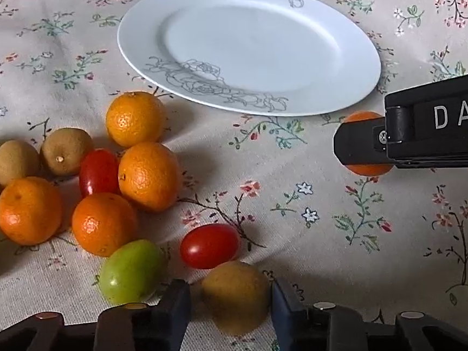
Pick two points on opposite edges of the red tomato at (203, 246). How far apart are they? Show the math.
Real size ≈ 2.5 cm
Endpoints: (180, 246), (238, 246)
Size in pixels = 238 - 180 = 58 px
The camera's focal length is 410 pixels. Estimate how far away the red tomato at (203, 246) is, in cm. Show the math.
Depth = focal length * real size / size in pixels = 410 * 2.5 / 58 = 17.7 cm
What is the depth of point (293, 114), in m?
0.237
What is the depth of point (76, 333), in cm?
9.3
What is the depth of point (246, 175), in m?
0.222
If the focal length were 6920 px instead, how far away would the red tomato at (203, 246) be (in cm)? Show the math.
Depth = focal length * real size / size in pixels = 6920 * 2.5 / 58 = 298.3 cm
